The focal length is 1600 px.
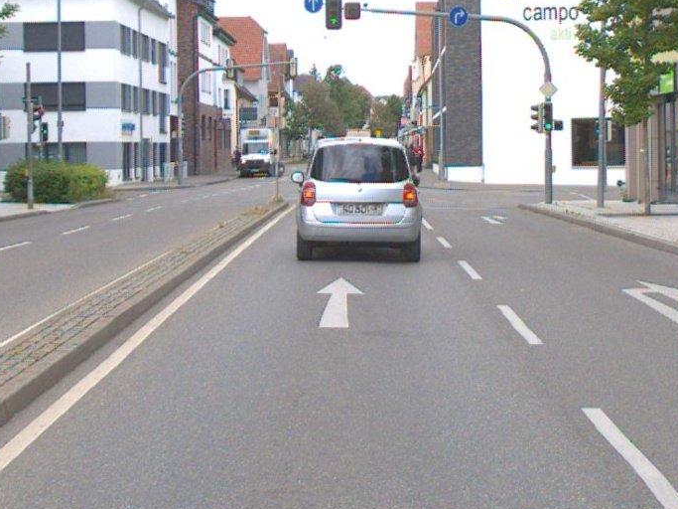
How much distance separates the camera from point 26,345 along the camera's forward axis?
1145 centimetres

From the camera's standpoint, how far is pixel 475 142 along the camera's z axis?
78140mm

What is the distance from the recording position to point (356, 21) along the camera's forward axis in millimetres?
48417

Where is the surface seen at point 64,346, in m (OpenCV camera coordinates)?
(-1.91, 0.60, 11.30)

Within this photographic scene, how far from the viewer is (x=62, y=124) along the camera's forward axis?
7750 cm

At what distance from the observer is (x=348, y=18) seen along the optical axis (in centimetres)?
4843

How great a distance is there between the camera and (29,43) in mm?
77470

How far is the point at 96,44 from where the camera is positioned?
253ft

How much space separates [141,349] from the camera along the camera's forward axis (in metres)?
12.2

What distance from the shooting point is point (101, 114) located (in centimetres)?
7743
